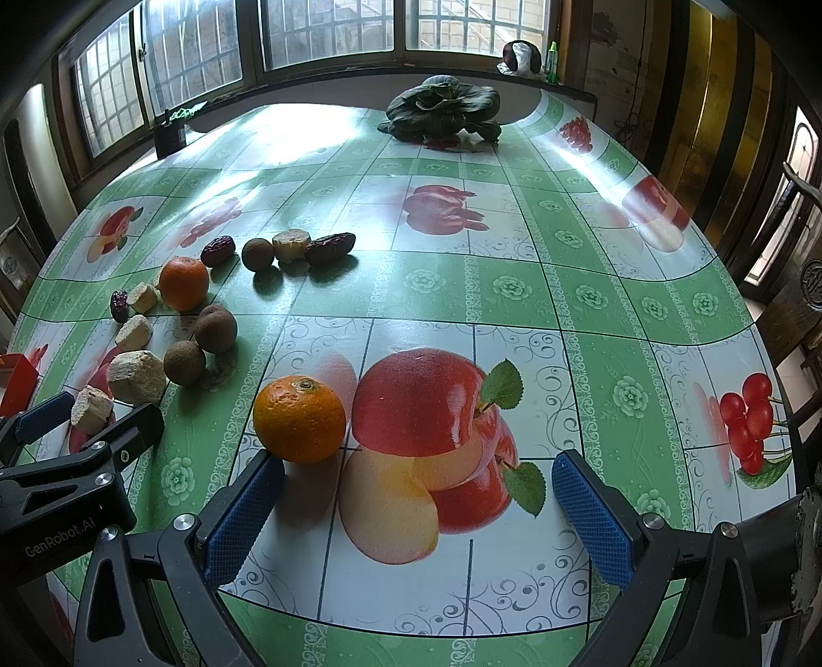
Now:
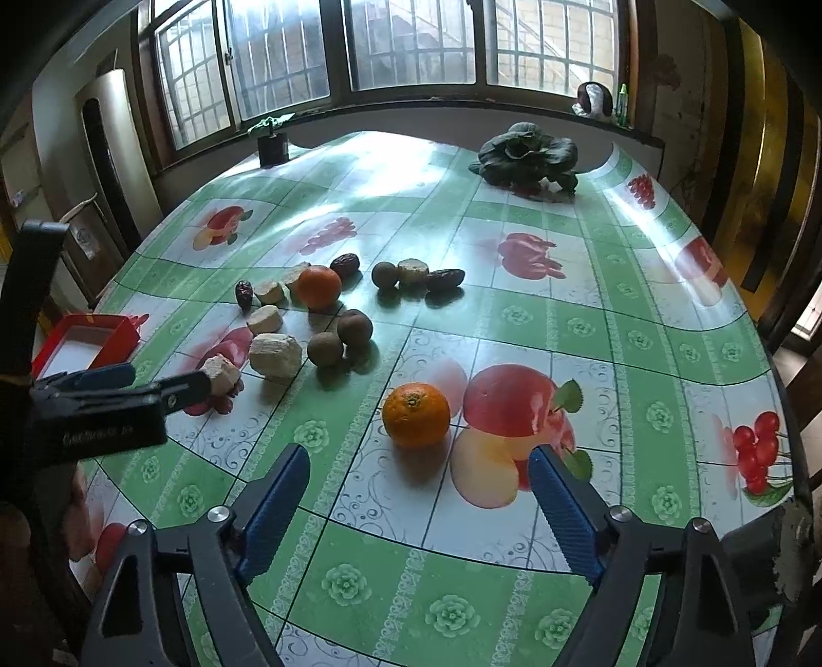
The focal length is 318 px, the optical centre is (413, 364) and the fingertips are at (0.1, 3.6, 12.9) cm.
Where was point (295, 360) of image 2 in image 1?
[156, 382]
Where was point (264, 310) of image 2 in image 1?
[131, 322]
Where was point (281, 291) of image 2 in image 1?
[153, 295]
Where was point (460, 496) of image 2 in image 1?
[357, 551]
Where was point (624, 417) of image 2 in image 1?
[583, 405]
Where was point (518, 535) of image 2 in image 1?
[447, 595]
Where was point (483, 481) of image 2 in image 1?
[387, 525]
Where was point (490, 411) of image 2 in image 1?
[390, 422]
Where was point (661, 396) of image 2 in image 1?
[628, 368]
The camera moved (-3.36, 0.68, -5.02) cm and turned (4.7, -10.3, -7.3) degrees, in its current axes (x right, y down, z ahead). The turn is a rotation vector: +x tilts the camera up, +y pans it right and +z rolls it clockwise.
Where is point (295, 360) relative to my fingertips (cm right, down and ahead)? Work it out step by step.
Match in image 1: (156, 382)
Lens distortion: too large to triangulate
Depth by eye ≈ 19.3 cm
Right of the camera ≈ -7.6 cm
Down from the camera ≈ -0.2 cm
Offset = (right, down, depth) - fingertips = (-7.6, -0.2, 19.3) - (0.1, 3.6, 12.9) = (-7.7, -3.8, 6.4) cm
Would closing now pinch that exact spot? no
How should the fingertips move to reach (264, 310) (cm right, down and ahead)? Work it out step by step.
Match in image 1: (131, 322)
Lens distortion: too large to triangulate
Depth by eye ≈ 22.7 cm
Right of the camera ≈ -11.7 cm
Down from the camera ≈ -4.3 cm
Offset = (right, down, depth) - fingertips = (-11.7, -4.3, 22.7) - (0.1, 3.6, 12.9) = (-11.8, -7.9, 9.8) cm
Would closing now pinch that exact spot? no
